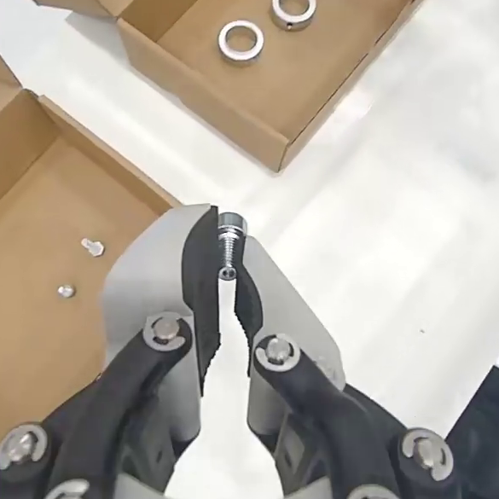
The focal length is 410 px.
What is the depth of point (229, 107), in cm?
37.5
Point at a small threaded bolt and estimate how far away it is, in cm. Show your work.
Pixel: (231, 225)
Edge pixels: (232, 212), (232, 280)
Apparent size = 280 - 212 = 68 px
Real size ≈ 2.1 cm
Distance from the camera = focal length * real size / apparent size = 410 * 2.1 / 68 = 12.7 cm
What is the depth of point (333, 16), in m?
0.47
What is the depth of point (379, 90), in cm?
45.4
